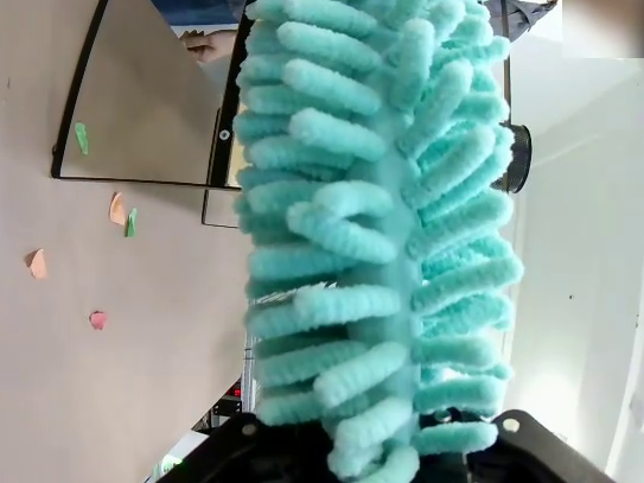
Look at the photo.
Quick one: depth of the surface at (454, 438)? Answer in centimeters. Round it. 8 cm
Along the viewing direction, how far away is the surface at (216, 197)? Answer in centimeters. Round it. 77 cm
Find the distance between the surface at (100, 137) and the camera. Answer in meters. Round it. 0.38 m
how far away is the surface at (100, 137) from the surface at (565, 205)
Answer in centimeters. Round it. 309 cm
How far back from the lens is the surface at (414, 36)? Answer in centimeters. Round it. 9 cm
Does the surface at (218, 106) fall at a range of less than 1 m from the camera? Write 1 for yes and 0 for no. 1
